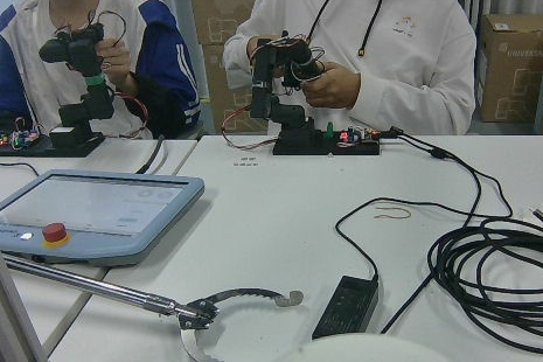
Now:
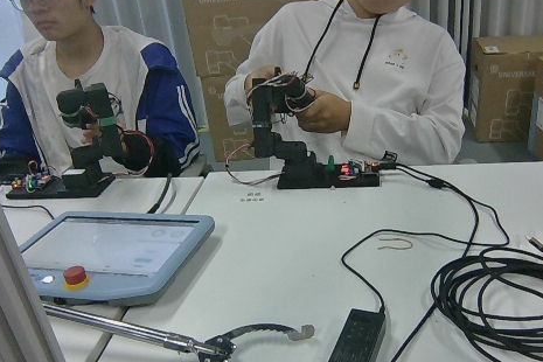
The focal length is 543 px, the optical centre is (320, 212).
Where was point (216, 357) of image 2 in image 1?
[198, 321]
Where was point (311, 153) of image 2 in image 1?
[309, 118]
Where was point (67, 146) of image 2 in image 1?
[58, 106]
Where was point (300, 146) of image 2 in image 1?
[298, 110]
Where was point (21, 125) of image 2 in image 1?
[12, 83]
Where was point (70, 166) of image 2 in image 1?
[59, 124]
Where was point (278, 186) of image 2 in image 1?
[274, 151]
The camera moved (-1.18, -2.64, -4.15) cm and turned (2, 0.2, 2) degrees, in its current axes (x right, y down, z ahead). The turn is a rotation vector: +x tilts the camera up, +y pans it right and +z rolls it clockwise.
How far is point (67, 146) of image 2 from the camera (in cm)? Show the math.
Same point in image 1: (58, 106)
Lens distortion: small
Corrected for the turn = (58, 106) rotated by (-2, -0.2, -2) degrees = (54, 135)
Disparity in x = 54 − 67 = -13 px
Pixels from centre = 54 − 320 = -266 px
Depth = (focal length × move right − pixels from centre × move ahead) ÷ disparity = (543 × (-1.18) − (-266) × (-4.15)) ÷ (-13) = (-640.74 − 1103.9) ÷ (-13) = -1744.64 ÷ (-13) = 134.2 cm
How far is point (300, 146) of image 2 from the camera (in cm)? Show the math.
Same point in image 1: (298, 110)
Lens distortion: small
Corrected for the turn = (298, 110) rotated by (-2, -0.2, -2) degrees = (293, 130)
Disparity in y = 130 − 146 = -16 px
Pixels from centre = 130 − 212 = -82 px
Depth = (focal length × move down − pixels from centre × move ahead) ÷ disparity = (543 × (-2.64) − (-82) × (-4.15)) ÷ (-16) = (-1433.52 − 340.3) ÷ (-16) = -1773.82 ÷ (-16) = 110.9 cm
